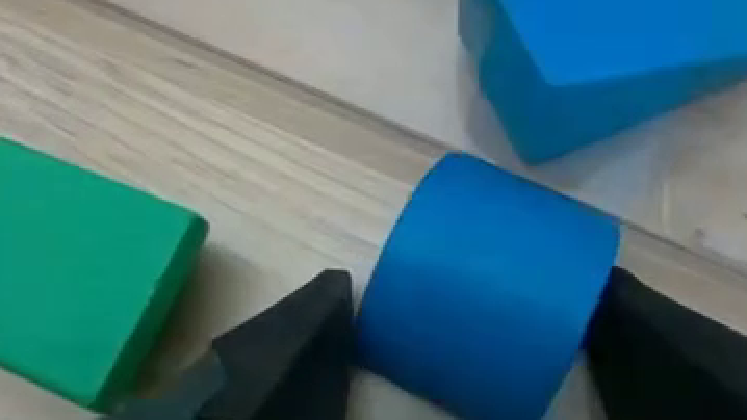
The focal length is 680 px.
Input: Putting the rounded blue block at (498, 258) into the spot the green block at (44, 271) currently occupies means moving it which way in the image, left or right?
Output: left
Input: Dragging the green block at (44, 271) to the right in the image: away from the centre or toward the centre?
Output: toward the centre
Input: Is the rounded blue block at (498, 258) closest to the right or left edge of the photo?
Output: right
